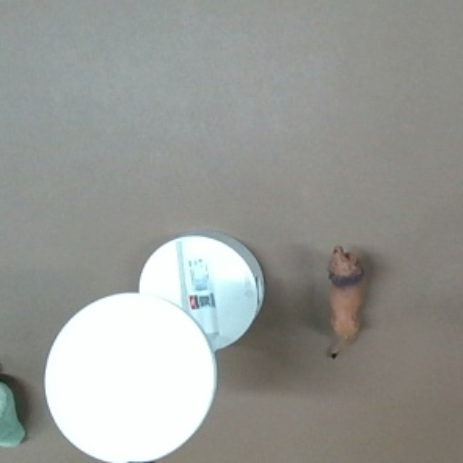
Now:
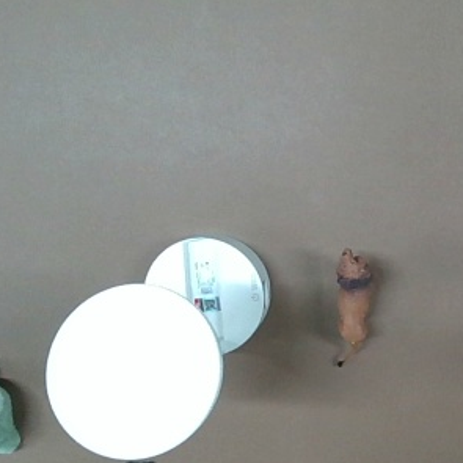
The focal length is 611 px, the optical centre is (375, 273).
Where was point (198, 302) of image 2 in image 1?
[193, 299]
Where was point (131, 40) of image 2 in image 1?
[117, 37]
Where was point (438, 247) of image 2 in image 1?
[429, 240]
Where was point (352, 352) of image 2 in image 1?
[345, 344]
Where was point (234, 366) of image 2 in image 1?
[230, 360]
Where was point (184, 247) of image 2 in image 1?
[177, 245]
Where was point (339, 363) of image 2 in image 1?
[333, 355]
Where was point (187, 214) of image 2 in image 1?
[179, 211]
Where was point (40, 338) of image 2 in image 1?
[38, 334]
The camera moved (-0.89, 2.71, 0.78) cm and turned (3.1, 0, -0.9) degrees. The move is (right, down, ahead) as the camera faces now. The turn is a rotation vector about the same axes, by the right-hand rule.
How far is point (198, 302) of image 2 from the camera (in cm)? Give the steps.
Same point in image 1: (193, 299)
Lens distortion: small
With the camera's turn undone = (193, 299) rotated by (-3.1, 0, 0.9) degrees = (192, 329)
Parallax in y = 329 - 302 = 27 px
Pixels from centre = 329 - 273 = 56 px
Depth = (focal length · move down - pixels from centre · move ahead) / parallax = (611 · 2.71 - 56 · 0.78) / 27 = (1655.81 - 43.68) / 27 = 1612.13 / 27 = 59.7 cm
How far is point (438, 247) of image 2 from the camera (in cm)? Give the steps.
Same point in image 1: (429, 240)
Lens distortion: small
With the camera's turn undone = (429, 240) rotated by (-3.1, 0, 0.9) degrees = (429, 274)
Parallax in y = 274 - 247 = 27 px
Pixels from centre = 274 - 273 = 1 px
Depth = (focal length · move down - pixels from centre · move ahead) / parallax = (611 · 2.71 - 1 · 0.78) / 27 = (1655.81 - 0.78) / 27 = 1655.03 / 27 = 61.3 cm
